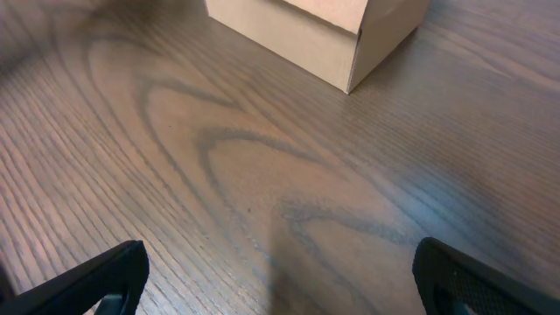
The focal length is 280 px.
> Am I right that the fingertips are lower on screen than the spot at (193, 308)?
no
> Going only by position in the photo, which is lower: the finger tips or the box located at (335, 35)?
the finger tips
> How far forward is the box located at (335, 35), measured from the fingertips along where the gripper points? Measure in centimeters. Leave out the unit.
16.0
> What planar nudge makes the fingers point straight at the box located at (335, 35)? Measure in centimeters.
4.3 to the right and 6.6 up
